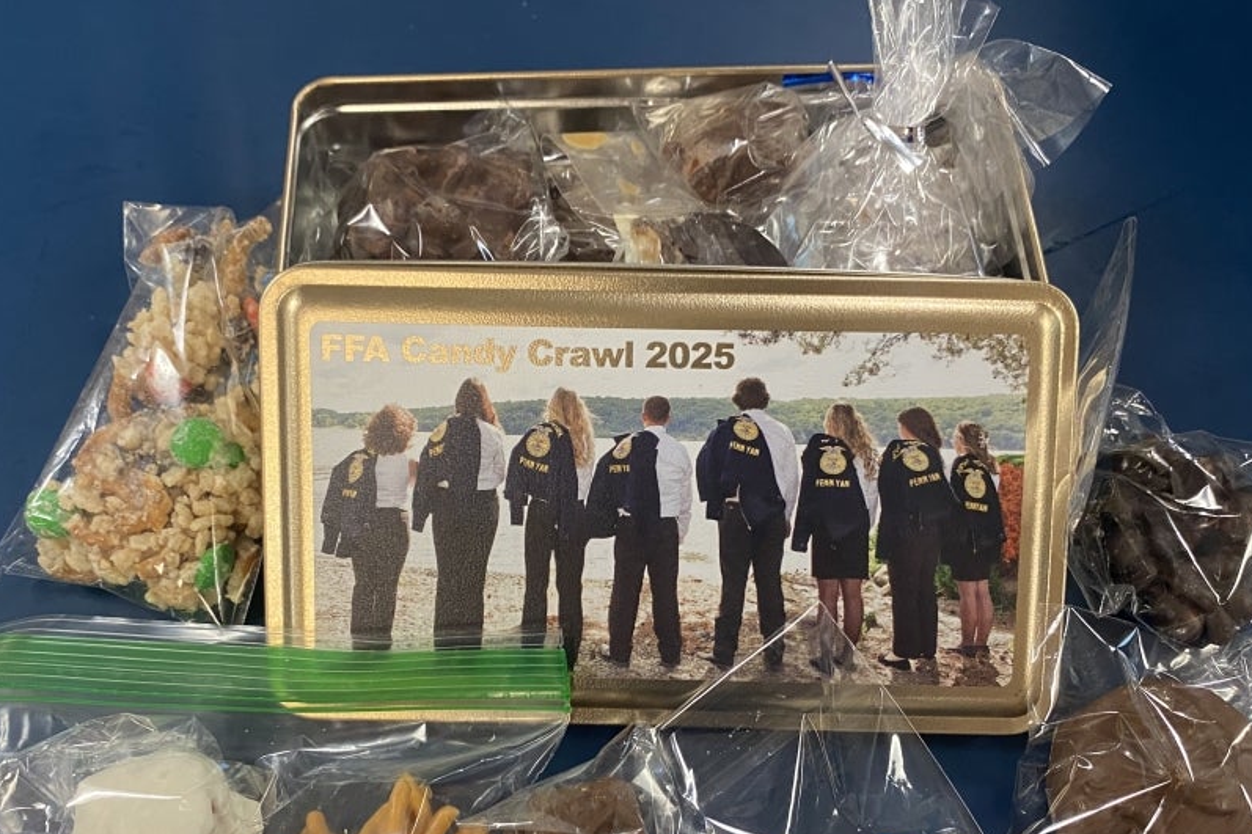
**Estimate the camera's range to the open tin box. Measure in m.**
0.434 m

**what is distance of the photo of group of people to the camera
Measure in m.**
0.436 m

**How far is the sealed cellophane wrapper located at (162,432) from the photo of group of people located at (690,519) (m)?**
0.139 m

